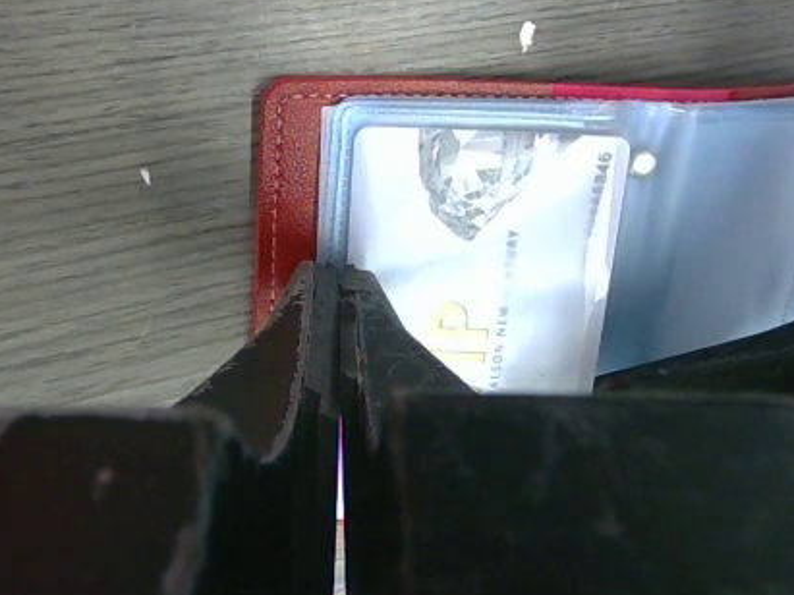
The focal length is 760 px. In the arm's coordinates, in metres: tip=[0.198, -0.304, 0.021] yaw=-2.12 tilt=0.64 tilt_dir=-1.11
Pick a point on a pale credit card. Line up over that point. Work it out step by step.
Pale credit card: pixel (482, 228)
Spot straight below the gripper: (322, 271)
Gap right in the picture ≈ 0.029 m
Gap up in the picture ≈ 0.010 m
Picture right, in the arm's axes = (cos(yaw), sin(yaw)) = (cos(-2.12), sin(-2.12)) = (-0.522, -0.853)
Picture up, in the arm's axes = (-sin(yaw), cos(yaw)) = (0.853, -0.522)
Move = gap right · picture right + gap up · picture up = 0.029 · (-0.522, -0.853) + 0.010 · (0.853, -0.522) = (-0.007, -0.030) m
New position = tip + move = (0.198, -0.304) + (-0.007, -0.030) = (0.191, -0.334) m
Length of the move = √((-0.007)² + (-0.030)²) = 0.031 m
Already lined up (within 0.02 m)? 0.031 ≥ 0.02, so no
